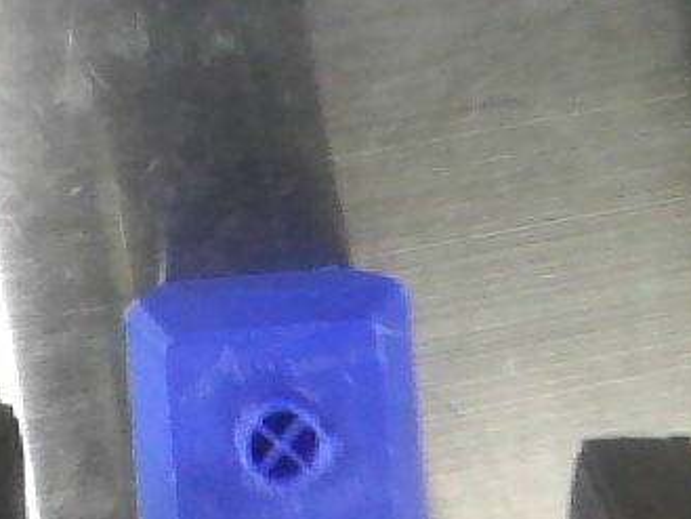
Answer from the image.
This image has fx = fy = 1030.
Operator: Depth of the spot at pixel (295, 101) from the viewer in inches?
Robot: 8.8
Operator: How far apart are the spot at pixel (57, 173) and the spot at pixel (641, 295) in real space, point to point in inches?
Robot: 5.1
Operator: is the camera less than 4 inches away from the spot at pixel (307, 34)
Return a boolean.
Robot: False
